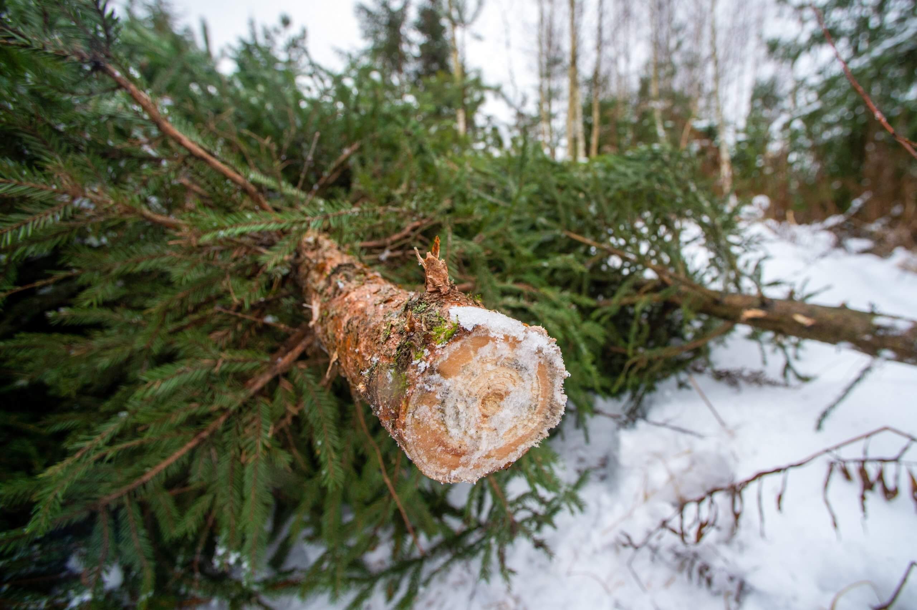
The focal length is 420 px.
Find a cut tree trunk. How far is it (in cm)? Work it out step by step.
Pixel: (434, 364)
Endpoints: (300, 263), (538, 440)
Apparent span = √((538 − 300)² + (440 − 263)²) = 297 px
Physical span ≈ 23.1 cm
Depth = focal length × physical span / apparent span = 420 × 23.1 / 297 = 32.7 cm
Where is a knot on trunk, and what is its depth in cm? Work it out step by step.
Pixel: (435, 269)
Endpoints: (433, 240), (442, 293)
Apparent span = √((442 − 433)² + (293 − 240)²) = 54 px
Physical span ≈ 4.4 cm
Depth = focal length × physical span / apparent span = 420 × 4.4 / 54 = 34.2 cm
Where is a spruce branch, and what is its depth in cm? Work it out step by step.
Pixel: (215, 425)
Endpoints: (100, 506), (311, 335)
Apparent span = √((311 − 100)² + (506 − 335)²) = 272 px
Physical span ≈ 37.8 cm
Depth = focal length × physical span / apparent span = 420 × 37.8 / 272 = 58.4 cm
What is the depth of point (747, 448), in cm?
83.2
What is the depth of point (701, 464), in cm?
84.4
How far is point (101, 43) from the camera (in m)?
0.45
